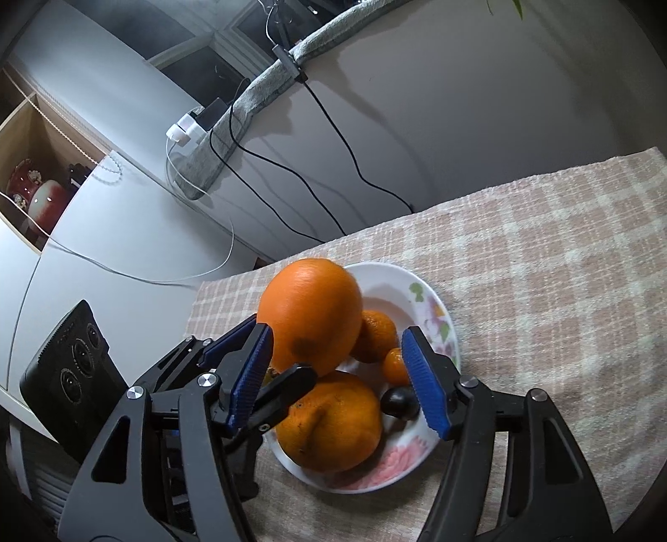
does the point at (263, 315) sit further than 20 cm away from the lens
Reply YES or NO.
NO

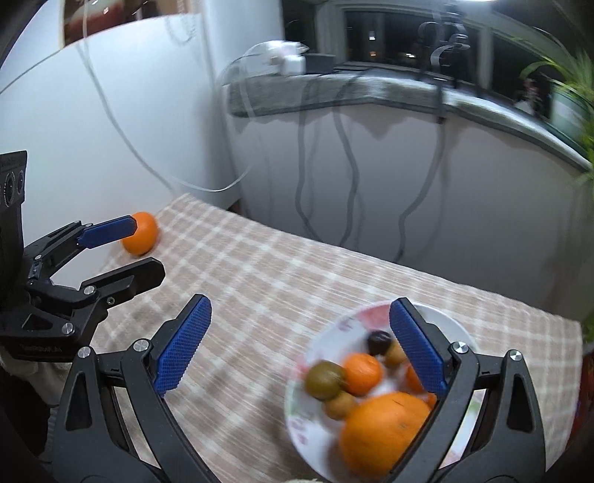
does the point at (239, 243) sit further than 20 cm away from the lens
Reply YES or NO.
YES

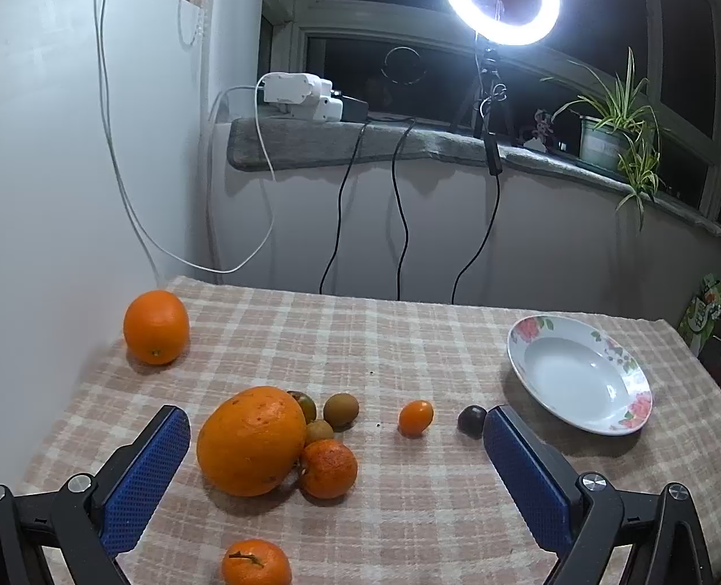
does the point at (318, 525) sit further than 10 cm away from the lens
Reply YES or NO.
YES

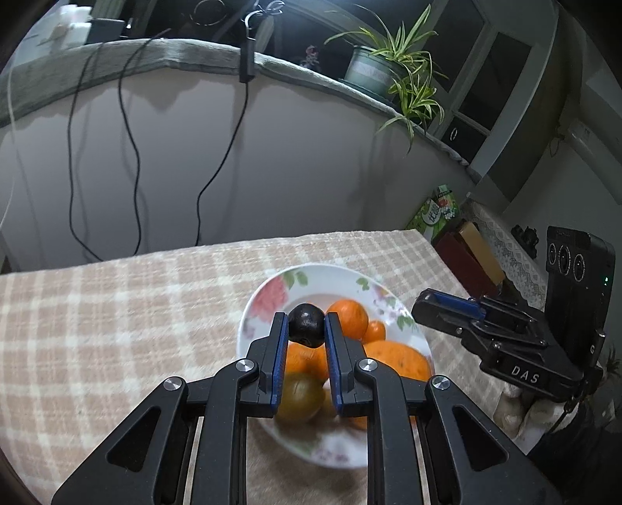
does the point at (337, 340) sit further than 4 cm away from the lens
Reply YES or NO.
YES

